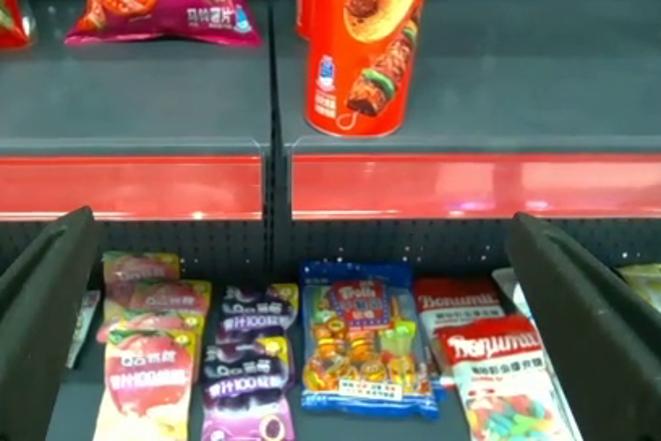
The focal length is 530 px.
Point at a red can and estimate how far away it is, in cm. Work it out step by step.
Position in the image: (360, 41)
Endpoints: (309, 38), (414, 46)
Apparent size = √((414 − 309)² + (46 − 38)²) = 105 px
True size ≈ 6.2 cm
Distance = focal length × true size / apparent size = 530 × 6.2 / 105 = 31.3 cm
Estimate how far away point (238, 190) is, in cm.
32.7
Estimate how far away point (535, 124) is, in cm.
34.4
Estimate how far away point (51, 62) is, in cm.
43.4
